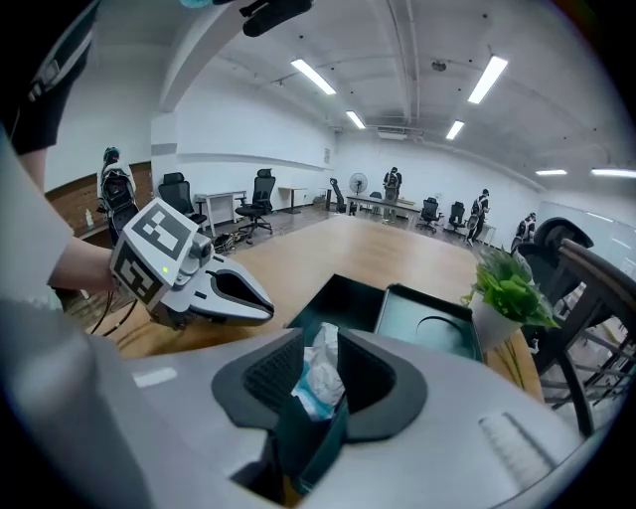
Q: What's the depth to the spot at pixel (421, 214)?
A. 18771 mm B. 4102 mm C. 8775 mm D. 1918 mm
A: B. 4102 mm
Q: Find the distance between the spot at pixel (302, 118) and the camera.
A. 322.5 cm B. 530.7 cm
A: A. 322.5 cm
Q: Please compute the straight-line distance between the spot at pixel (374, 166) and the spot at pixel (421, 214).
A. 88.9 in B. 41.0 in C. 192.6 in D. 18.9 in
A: A. 88.9 in
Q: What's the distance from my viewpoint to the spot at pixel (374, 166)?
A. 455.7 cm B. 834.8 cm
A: A. 455.7 cm
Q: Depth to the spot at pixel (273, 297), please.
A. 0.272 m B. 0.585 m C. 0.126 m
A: A. 0.272 m
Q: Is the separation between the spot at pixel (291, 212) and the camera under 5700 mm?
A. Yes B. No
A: A. Yes
